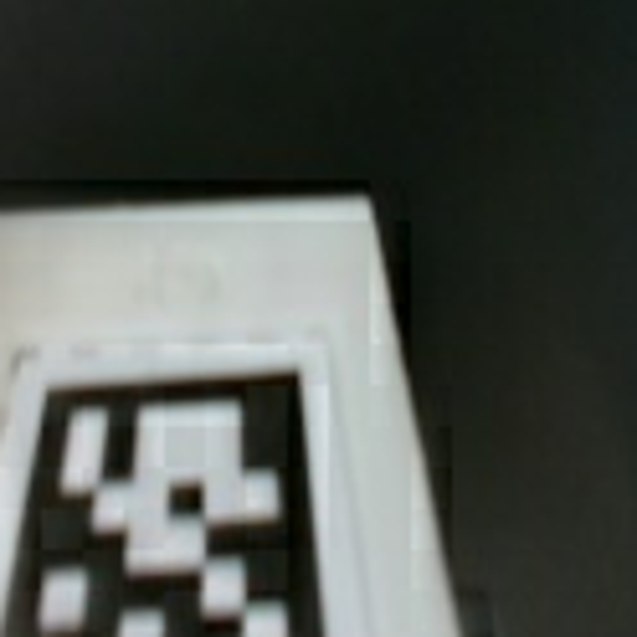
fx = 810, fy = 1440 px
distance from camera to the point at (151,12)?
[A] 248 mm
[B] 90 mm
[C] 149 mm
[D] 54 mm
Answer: B
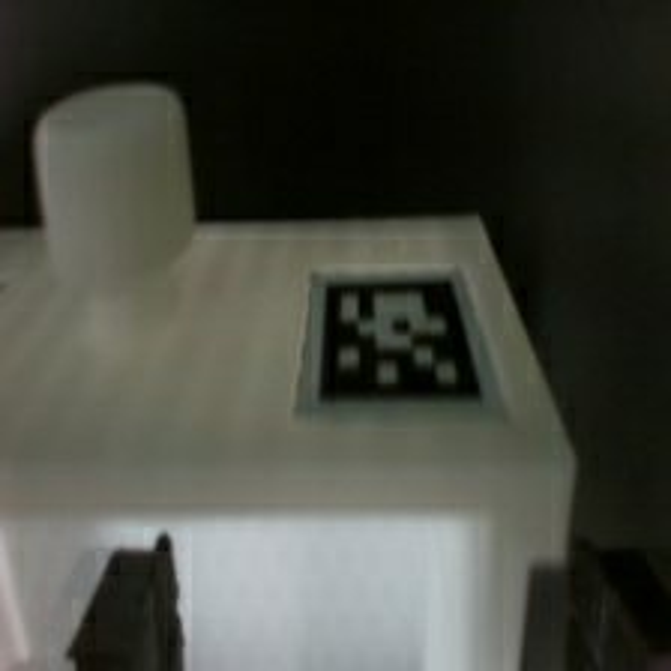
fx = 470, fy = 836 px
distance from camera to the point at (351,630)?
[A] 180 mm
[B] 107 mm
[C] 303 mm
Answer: B
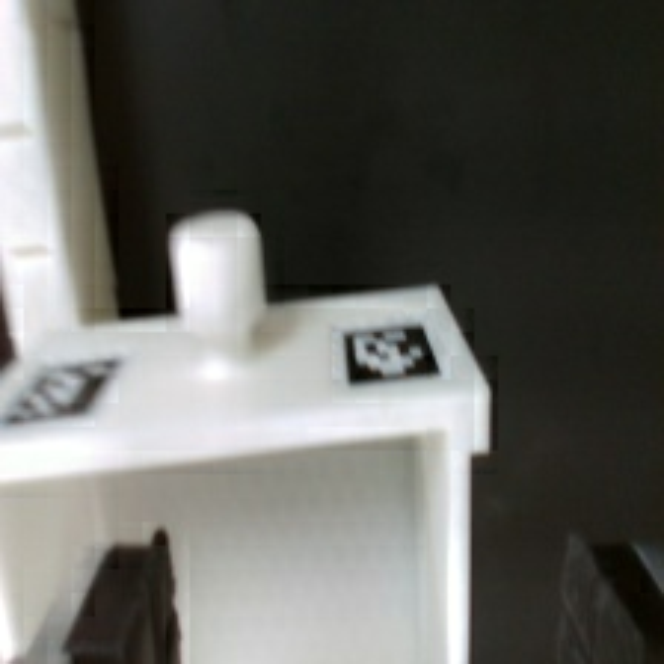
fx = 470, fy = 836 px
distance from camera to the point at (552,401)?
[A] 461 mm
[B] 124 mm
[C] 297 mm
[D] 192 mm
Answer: D
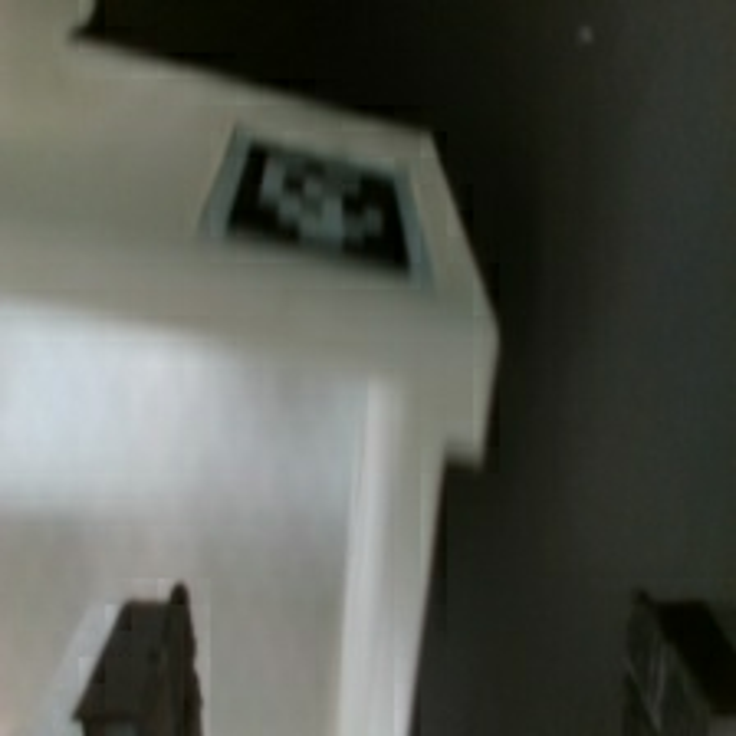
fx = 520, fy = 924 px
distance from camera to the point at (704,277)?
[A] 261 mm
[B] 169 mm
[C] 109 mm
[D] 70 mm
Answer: C
